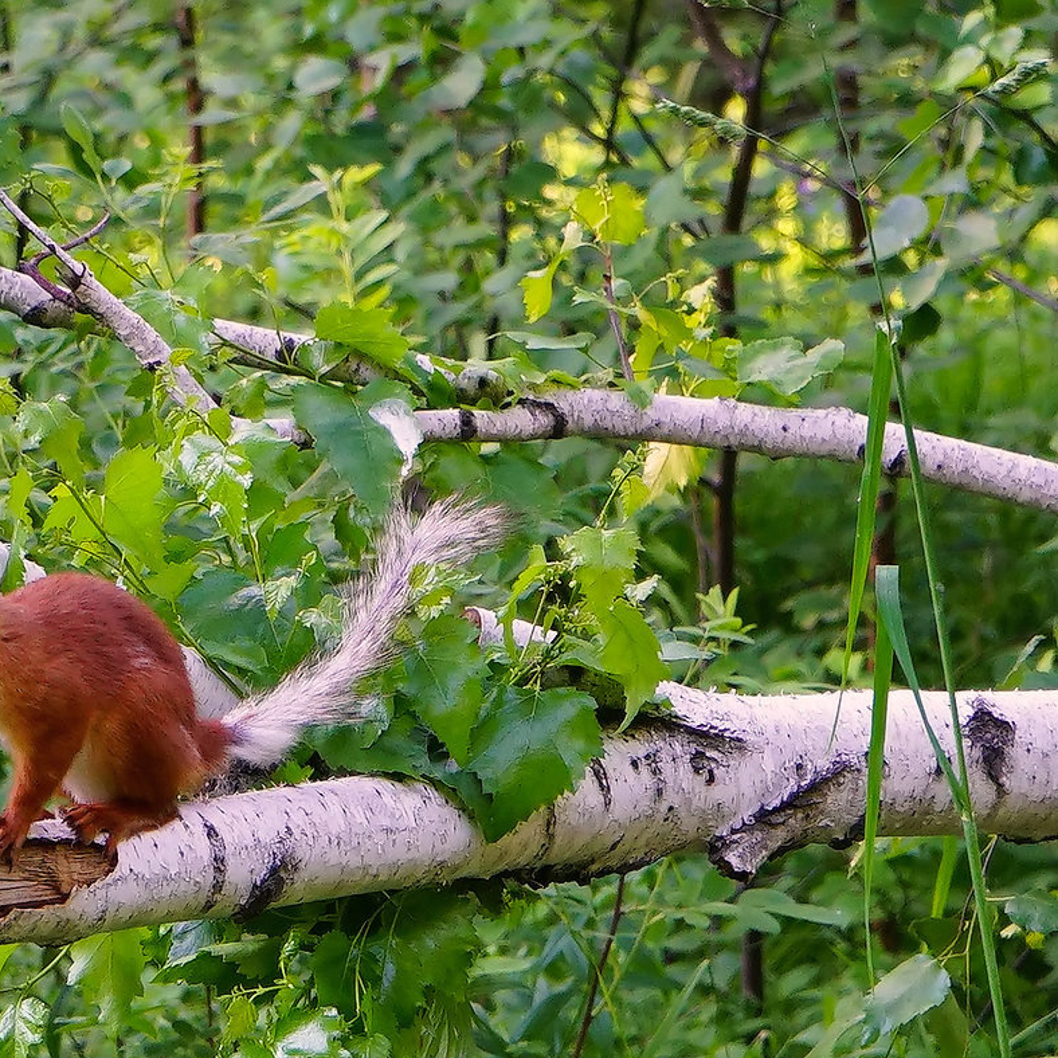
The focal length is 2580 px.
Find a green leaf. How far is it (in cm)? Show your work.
Position in the image: (529, 751)
Edge pixels: (479, 825), (573, 689)
Apparent size = √((573 - 479)² + (825 - 689)²) = 165 px
True size ≈ 5.8 cm
Depth = focal length · true size / apparent size = 2580 · 5.8 / 165 = 90.7 cm
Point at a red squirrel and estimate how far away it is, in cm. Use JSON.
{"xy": [113, 684], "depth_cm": 95.2}
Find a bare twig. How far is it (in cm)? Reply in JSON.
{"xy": [101, 300], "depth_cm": 106.4}
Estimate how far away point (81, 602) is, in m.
0.959
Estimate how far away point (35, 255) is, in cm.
110.3
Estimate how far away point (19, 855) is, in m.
0.876
